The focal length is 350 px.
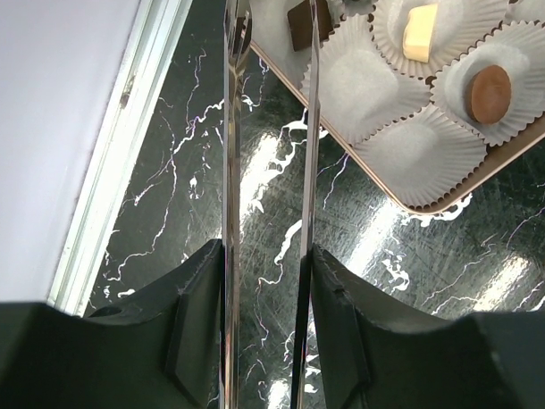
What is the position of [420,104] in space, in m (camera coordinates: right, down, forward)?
(0.097, -0.065, 0.228)

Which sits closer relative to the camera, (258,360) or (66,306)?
(258,360)

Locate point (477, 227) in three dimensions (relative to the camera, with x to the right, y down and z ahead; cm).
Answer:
(15.7, 1.7, 26.5)

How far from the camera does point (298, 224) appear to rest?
288 mm

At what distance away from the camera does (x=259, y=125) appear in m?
0.273

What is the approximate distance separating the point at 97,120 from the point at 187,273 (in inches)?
9.79

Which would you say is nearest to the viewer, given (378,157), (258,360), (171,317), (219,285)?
(171,317)

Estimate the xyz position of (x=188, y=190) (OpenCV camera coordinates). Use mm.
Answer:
(-72, -12, 296)

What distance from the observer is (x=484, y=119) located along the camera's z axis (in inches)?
8.96

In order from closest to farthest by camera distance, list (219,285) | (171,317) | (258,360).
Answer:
(171,317)
(219,285)
(258,360)

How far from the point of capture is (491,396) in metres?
0.035

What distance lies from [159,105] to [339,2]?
15.5 centimetres

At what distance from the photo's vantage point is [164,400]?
7.2 centimetres

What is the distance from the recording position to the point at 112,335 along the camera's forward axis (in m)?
0.045

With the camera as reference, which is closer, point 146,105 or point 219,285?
point 219,285

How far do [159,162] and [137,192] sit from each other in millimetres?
36

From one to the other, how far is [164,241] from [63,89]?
0.143 m

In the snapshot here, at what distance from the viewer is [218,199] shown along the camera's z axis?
29.3cm

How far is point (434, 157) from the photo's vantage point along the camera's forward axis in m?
0.252

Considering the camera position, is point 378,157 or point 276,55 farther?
point 378,157

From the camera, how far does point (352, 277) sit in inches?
4.04

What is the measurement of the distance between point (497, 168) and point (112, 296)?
1.100 feet

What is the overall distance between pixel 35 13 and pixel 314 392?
36.3 centimetres
